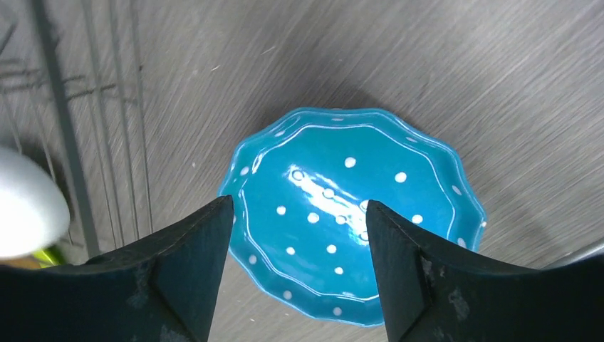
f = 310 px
How far is the blue dotted plate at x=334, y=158 from where the fingertips are, in millimetres? Roughly is fine. Leave out the unit. -> 80
